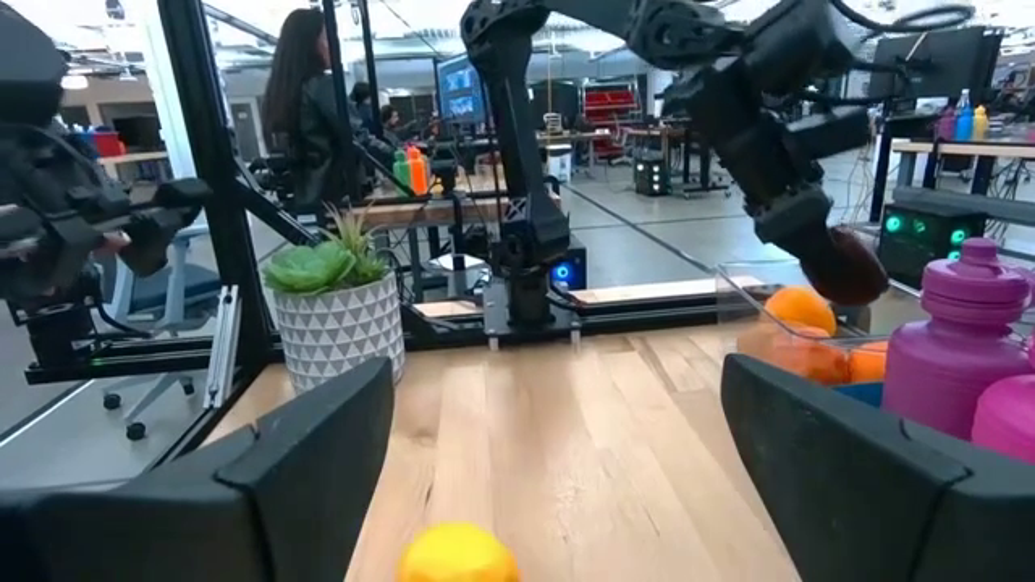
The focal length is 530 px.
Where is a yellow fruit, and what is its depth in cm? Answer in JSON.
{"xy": [455, 555], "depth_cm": 29.7}
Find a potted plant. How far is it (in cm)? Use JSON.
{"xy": [329, 280], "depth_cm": 53.7}
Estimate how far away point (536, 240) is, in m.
0.648
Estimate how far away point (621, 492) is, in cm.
40.4
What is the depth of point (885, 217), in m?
3.209
